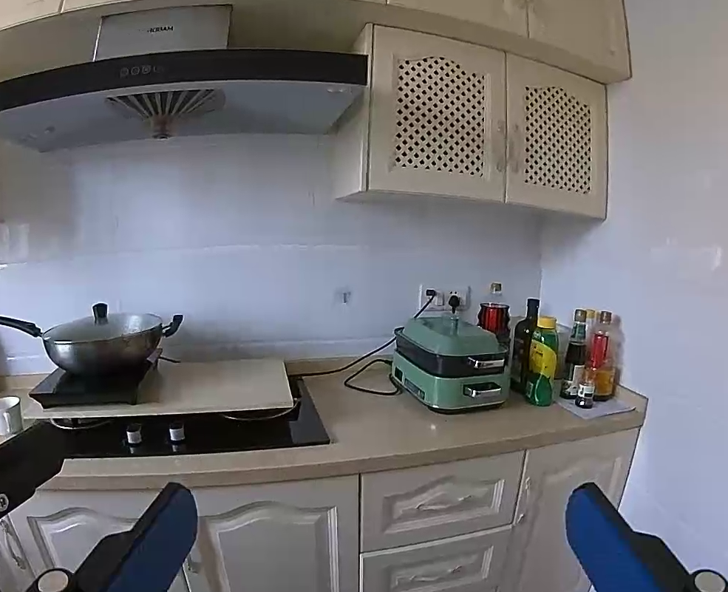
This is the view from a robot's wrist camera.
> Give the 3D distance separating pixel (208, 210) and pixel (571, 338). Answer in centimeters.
109.2 centimeters
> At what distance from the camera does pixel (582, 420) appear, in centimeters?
102.9 centimeters
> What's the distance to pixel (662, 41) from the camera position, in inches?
36.3 inches
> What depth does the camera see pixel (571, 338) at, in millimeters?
1179 millimeters
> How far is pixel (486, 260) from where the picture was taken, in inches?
59.0 inches
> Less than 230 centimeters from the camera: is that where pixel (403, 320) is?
yes
